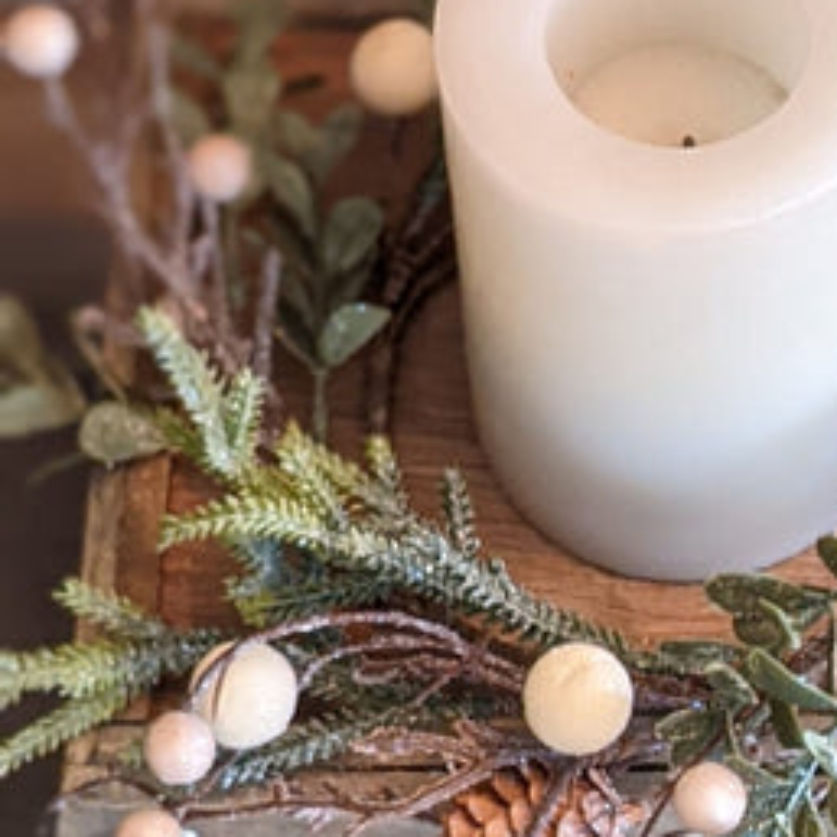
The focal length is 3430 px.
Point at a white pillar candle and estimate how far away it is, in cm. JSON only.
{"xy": [672, 239], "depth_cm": 51.1}
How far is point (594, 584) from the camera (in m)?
0.583
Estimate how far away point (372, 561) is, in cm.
54.8
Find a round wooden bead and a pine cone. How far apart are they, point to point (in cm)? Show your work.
Round wooden bead: at (578, 698), depth ≈ 52.9 cm
Pine cone: at (535, 832), depth ≈ 53.8 cm
Offset in the image plane ≈ 2.3 cm
Depth offset = 53.8 - 52.9 = 0.9 cm
Total distance = √(offset in the image plane² + depth offset²) = √(2.3² + 0.9²) = 2.5 cm
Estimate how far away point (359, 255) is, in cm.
61.3
